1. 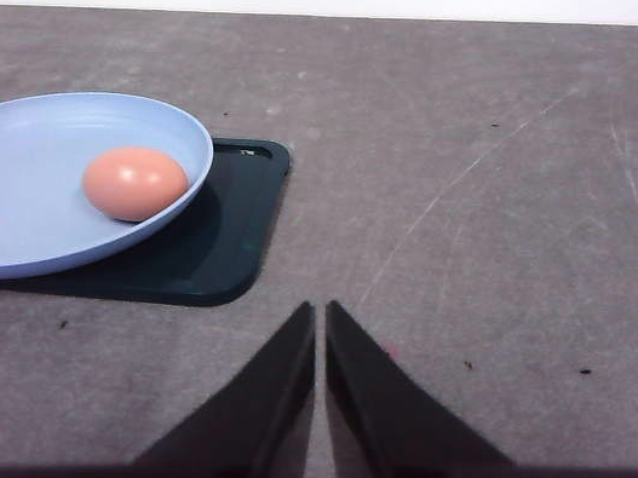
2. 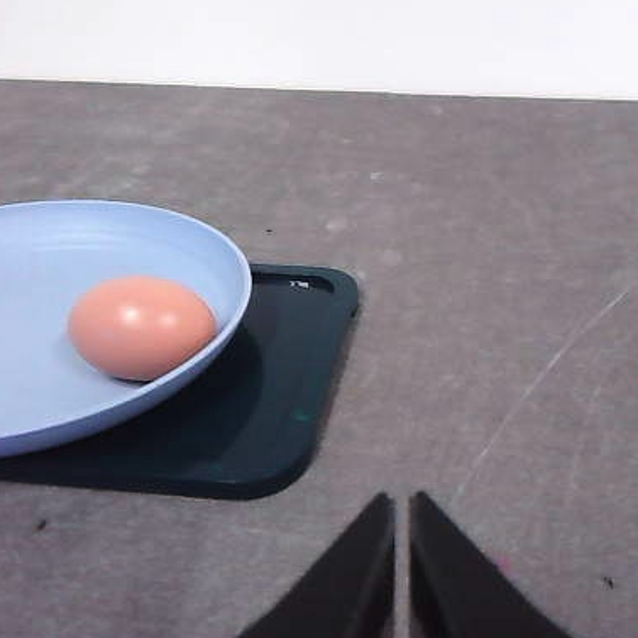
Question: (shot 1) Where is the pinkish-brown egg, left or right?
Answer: Left

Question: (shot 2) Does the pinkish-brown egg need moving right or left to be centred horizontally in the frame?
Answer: Right

